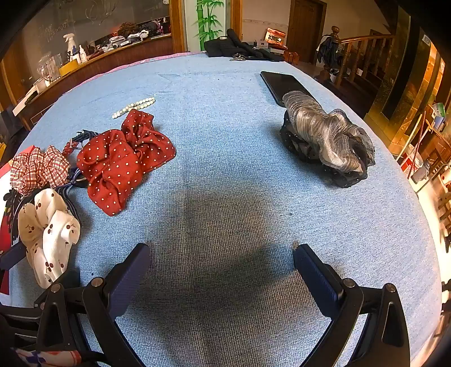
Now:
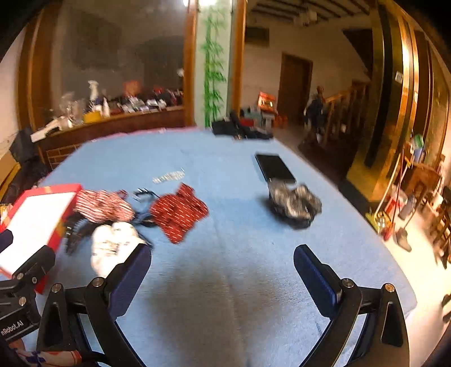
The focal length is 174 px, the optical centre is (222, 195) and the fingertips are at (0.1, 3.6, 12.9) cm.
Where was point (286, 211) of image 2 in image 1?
[321, 153]
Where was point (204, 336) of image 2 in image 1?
out of view
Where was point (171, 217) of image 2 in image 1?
[103, 170]
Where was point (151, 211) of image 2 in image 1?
[78, 165]
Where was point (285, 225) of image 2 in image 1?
[312, 178]
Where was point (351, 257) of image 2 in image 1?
[397, 236]
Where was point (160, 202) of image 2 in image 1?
[89, 148]
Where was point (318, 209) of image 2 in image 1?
[370, 157]
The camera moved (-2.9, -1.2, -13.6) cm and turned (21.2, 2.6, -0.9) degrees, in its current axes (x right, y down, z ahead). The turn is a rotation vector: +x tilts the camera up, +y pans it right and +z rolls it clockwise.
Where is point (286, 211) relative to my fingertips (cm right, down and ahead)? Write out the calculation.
Same point in image 1: (321, 153)
Lens distortion: too large to triangulate
Estimated depth ≈ 25.7 cm
Right of the camera ≈ 10.0 cm
Down from the camera ≈ 2.6 cm
From the fingertips = (right, down, depth) - fingertips = (10.0, 2.6, 25.7) - (0.1, 3.6, 12.9) = (9.9, -1.0, 12.8) cm
Between the fingers? no
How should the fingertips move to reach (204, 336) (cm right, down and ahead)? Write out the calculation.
Same point in image 1: out of view, so can't triangulate
Estimated depth ≈ 14.3 cm
Right of the camera ≈ -2.0 cm
Down from the camera ≈ 15.5 cm
From the fingertips = (right, down, depth) - fingertips = (-2.0, 15.5, 14.3) - (0.1, 3.6, 12.9) = (-2.1, 11.9, 1.4) cm
Between the fingers? no
